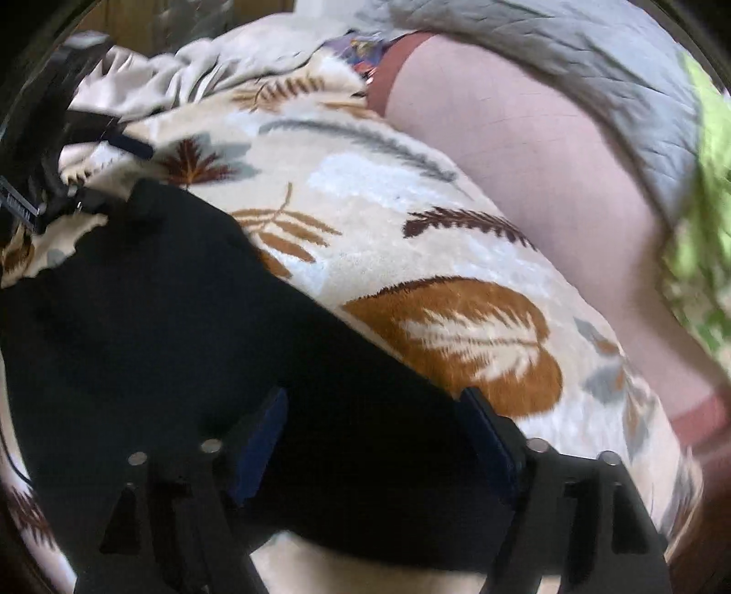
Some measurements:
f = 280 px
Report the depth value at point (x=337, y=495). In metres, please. approximately 0.116 metres
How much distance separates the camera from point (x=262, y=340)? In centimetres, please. approximately 14.0 centimetres
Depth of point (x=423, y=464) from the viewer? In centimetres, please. approximately 12.8 centimetres
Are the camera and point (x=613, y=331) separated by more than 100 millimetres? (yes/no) yes
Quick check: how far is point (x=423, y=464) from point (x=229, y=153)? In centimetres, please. approximately 32.4 centimetres
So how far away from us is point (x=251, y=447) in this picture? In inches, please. approximately 3.0 inches
